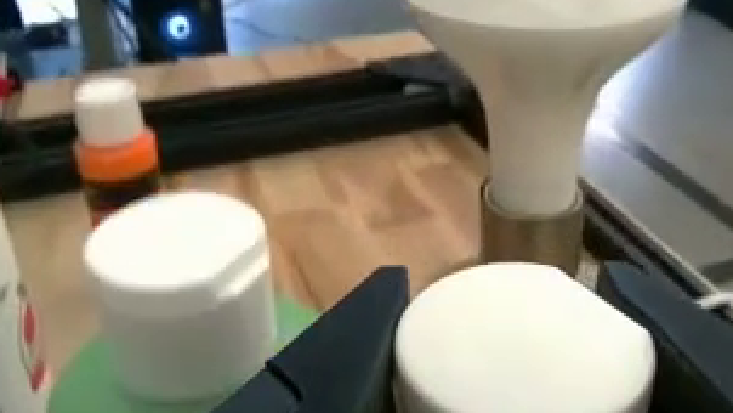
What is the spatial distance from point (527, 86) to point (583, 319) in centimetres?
16.9

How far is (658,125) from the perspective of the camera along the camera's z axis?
2374mm

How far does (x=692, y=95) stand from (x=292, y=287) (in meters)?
2.486

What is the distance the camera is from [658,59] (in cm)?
284.2

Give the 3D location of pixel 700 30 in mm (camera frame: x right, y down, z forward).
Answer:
(1367, -721, 3088)

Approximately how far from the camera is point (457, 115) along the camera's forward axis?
52.1 centimetres

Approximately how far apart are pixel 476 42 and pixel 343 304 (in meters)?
0.158

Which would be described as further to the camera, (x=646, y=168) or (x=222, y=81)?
(x=646, y=168)

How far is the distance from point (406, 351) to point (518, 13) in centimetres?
16.3

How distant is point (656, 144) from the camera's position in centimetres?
226.6

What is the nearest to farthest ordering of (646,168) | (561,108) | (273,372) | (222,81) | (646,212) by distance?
(273,372) → (561,108) → (222,81) → (646,212) → (646,168)

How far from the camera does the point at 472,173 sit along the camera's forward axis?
470 mm

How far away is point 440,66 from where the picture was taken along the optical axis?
554mm

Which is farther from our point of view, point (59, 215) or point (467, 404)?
point (59, 215)

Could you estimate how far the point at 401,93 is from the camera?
1.735ft

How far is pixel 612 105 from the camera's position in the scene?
8.229 ft

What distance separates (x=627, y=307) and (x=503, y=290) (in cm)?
1.5

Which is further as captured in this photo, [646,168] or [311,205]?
[646,168]

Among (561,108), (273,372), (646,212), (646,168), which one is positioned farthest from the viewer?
(646,168)

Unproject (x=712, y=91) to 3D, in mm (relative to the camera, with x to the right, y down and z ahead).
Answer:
(1176, -391, 2569)

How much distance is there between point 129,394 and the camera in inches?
5.14

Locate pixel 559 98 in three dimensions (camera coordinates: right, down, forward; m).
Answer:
(0.062, -0.035, 0.247)

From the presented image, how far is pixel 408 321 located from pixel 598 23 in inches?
6.30
